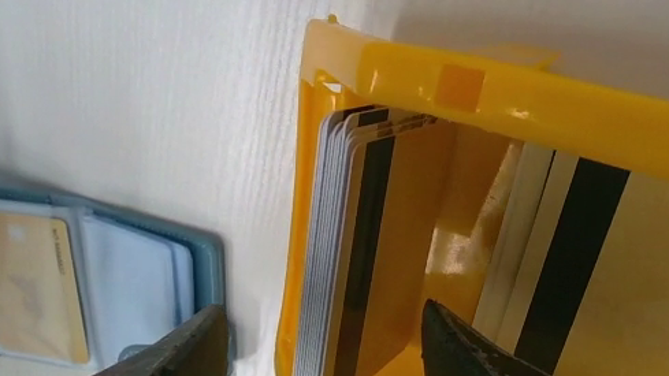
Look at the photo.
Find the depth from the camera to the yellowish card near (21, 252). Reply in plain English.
Maybe 24.1 cm.
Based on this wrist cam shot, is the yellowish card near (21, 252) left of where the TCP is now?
yes
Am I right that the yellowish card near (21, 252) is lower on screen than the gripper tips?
No.
